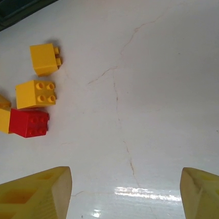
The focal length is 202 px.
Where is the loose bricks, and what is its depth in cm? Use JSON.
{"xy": [35, 94], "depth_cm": 24.7}
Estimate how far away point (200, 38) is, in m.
0.18
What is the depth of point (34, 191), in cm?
7.0
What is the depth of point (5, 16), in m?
0.27
